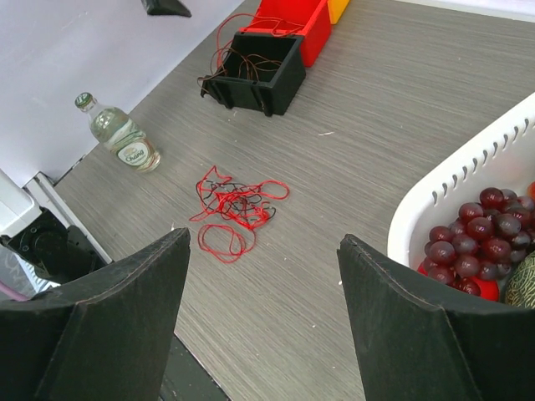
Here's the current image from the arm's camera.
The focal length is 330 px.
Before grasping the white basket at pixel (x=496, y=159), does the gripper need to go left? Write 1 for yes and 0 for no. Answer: 0
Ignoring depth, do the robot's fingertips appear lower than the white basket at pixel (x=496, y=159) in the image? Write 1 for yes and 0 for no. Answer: 1
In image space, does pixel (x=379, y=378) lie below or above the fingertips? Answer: below
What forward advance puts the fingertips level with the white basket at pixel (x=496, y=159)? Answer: 13.8 cm
